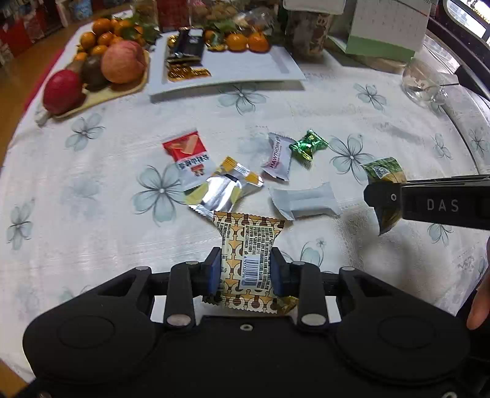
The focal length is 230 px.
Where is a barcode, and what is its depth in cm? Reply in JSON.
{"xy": [250, 263], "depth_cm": 14.6}
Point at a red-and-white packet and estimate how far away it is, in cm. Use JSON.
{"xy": [194, 165], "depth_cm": 25.6}
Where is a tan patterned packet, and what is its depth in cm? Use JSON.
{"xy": [245, 286], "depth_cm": 13.9}
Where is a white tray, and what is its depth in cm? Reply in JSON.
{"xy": [228, 66], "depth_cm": 34.9}
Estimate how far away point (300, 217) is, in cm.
25.1
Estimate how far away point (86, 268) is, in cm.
20.5
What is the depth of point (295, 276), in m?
0.104
